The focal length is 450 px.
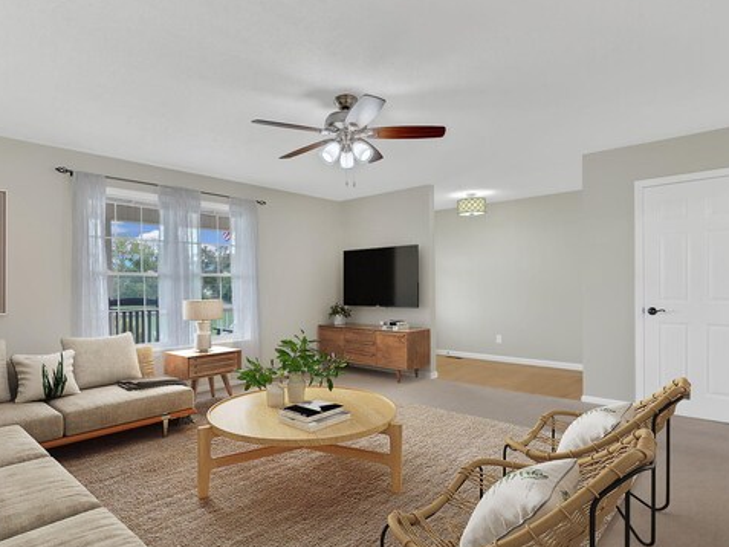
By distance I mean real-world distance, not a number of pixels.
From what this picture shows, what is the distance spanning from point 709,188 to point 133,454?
5109 mm

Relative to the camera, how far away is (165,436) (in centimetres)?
346

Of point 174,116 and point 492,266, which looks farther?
point 492,266

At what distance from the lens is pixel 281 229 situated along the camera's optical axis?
237 inches

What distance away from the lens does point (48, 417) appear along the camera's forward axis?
2.85 meters

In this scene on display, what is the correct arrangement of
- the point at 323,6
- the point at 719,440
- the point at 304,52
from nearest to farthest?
the point at 323,6 < the point at 304,52 < the point at 719,440

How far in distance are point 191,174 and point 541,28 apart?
3919 mm

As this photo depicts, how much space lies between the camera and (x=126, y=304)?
4494mm

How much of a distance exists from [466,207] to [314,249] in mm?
2213

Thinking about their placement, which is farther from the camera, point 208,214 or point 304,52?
point 208,214

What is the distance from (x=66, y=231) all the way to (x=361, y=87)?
3.06 m

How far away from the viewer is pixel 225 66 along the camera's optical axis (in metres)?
2.64

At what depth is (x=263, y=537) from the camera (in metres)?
2.14

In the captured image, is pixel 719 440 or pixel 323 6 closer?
pixel 323 6

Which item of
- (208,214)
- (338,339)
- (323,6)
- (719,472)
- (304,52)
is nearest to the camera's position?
(323,6)

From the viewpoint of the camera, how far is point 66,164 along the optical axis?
4.04 m

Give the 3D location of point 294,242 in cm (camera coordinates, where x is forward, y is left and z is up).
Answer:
(617, 99, 43)

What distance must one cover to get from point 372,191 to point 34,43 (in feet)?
14.4

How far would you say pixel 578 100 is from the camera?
331cm

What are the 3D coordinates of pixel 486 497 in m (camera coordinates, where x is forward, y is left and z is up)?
(1.46, -0.38, -0.71)

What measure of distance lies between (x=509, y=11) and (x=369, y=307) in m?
4.77

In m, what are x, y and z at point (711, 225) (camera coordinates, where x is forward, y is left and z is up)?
(4.09, -2.95, 0.41)

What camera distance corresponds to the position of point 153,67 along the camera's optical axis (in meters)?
2.63
